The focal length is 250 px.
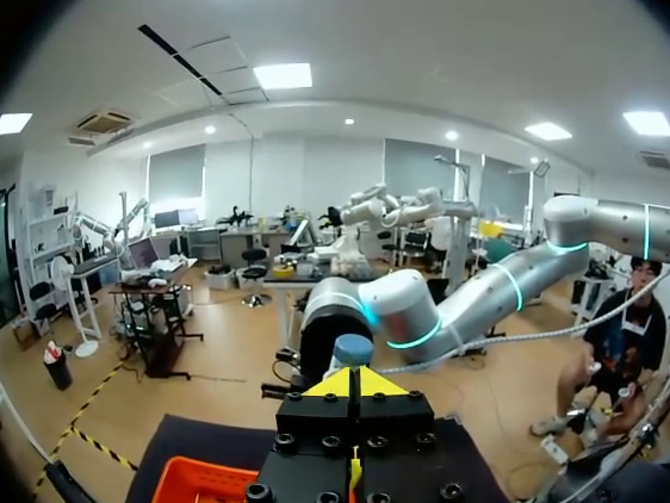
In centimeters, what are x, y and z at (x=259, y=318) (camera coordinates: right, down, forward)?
(-79.2, 68.3, 247.7)

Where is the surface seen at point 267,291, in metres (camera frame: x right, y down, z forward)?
(-0.898, 0.518, 3.252)

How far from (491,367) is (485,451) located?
0.883 meters

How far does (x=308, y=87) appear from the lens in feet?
8.710

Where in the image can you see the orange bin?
[192,495]

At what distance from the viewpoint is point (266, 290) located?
3.289m

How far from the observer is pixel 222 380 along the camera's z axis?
1.513 m

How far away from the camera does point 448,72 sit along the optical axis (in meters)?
1.888

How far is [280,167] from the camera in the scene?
4714 mm

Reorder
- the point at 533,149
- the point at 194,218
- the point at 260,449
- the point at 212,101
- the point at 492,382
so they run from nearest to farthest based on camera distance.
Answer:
the point at 260,449, the point at 492,382, the point at 212,101, the point at 533,149, the point at 194,218

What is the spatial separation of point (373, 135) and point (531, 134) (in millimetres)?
2937

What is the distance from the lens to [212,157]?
4.663 meters

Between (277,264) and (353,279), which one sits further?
(277,264)

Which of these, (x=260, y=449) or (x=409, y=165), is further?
(x=409, y=165)

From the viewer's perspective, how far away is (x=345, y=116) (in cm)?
352.0

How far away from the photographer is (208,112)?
291.2cm

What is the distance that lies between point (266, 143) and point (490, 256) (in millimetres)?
4391

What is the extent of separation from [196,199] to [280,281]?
4.546 m
